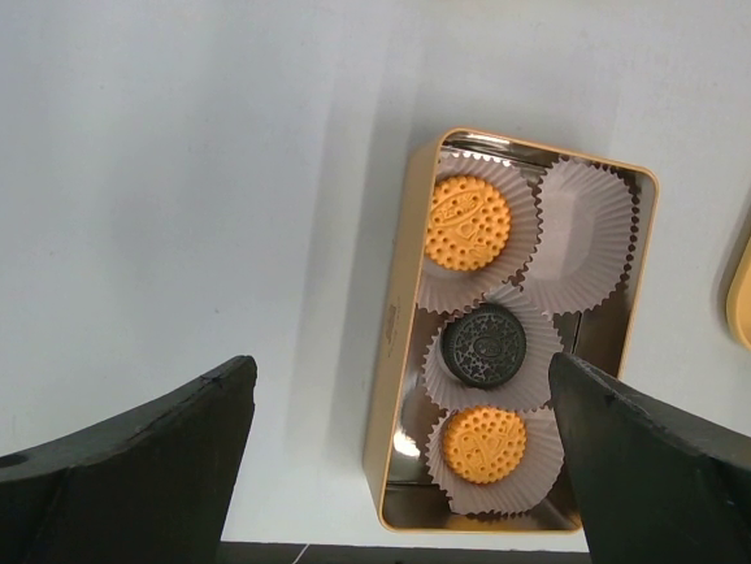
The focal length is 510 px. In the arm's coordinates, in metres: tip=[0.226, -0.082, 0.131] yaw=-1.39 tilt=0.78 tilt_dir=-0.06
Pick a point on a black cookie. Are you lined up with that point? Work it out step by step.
Black cookie: at (485, 343)
Where the gripper would land if it went straight down: (350, 310)
Error right in the picture ≈ 0.069 m
Error up in the picture ≈ -0.018 m
Picture right, in the arm's axes = (cos(yaw), sin(yaw)) = (cos(-1.39), sin(-1.39)) = (0.180, -0.984)
Picture up, in the arm's axes = (-sin(yaw), cos(yaw)) = (0.984, 0.180)
Move = error right * picture right + error up * picture up = 0.069 * (0.180, -0.984) + (-0.018) * (0.984, 0.180) = (-0.005, -0.071) m
Goal = tip + move = (0.226, -0.082) + (-0.005, -0.071) = (0.221, -0.153) m
Distance to move = sqrt((-0.005)^2 + (-0.071)^2) = 0.071 m
Lined up (within 0.02 m)? 0.071 >= 0.02, so no
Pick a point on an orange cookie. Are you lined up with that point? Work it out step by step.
Orange cookie: at (470, 217)
Where the gripper would land if it went straight down: (350, 310)
Error right in the picture ≈ 0.059 m
Error up in the picture ≈ 0.048 m
Picture right, in the arm's axes = (cos(yaw), sin(yaw)) = (cos(-1.39), sin(-1.39)) = (0.180, -0.984)
Picture up, in the arm's axes = (-sin(yaw), cos(yaw)) = (0.984, 0.180)
Move = error right * picture right + error up * picture up = 0.059 * (0.180, -0.984) + 0.048 * (0.984, 0.180) = (0.058, -0.049) m
Goal = tip + move = (0.226, -0.082) + (0.058, -0.049) = (0.284, -0.131) m
Distance to move = sqrt(0.058^2 + (-0.049)^2) = 0.076 m
Lined up (within 0.02 m)? 0.076 >= 0.02, so no
